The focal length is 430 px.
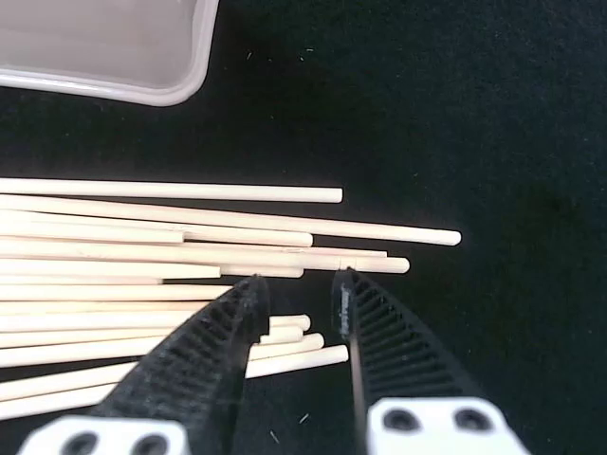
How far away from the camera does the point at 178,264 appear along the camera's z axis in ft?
0.507

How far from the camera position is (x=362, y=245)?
0.165m

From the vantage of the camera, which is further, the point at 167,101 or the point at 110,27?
the point at 167,101

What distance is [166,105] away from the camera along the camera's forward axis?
0.171 m

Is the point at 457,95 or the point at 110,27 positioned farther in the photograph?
the point at 457,95

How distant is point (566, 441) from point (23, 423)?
192 millimetres

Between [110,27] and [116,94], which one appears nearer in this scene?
[110,27]

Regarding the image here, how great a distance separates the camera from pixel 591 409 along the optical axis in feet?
0.527

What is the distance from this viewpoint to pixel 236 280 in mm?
159

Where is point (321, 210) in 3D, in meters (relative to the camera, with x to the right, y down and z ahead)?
(0.009, -0.004, 0.167)

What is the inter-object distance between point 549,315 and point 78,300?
0.572ft

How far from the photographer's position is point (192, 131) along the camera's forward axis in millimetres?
170

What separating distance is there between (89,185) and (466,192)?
145mm

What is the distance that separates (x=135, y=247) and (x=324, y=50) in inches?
4.37

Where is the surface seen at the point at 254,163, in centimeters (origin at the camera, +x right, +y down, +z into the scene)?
(-1.7, -2.3, 16.9)

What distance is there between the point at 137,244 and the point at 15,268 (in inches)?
1.62

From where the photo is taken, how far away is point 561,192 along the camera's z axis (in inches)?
7.03

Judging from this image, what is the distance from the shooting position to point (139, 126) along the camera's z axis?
16.8 centimetres

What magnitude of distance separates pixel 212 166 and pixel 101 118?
0.153 ft

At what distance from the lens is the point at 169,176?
0.165m

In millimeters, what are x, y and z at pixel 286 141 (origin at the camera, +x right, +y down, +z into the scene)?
(-5, -32, 173)
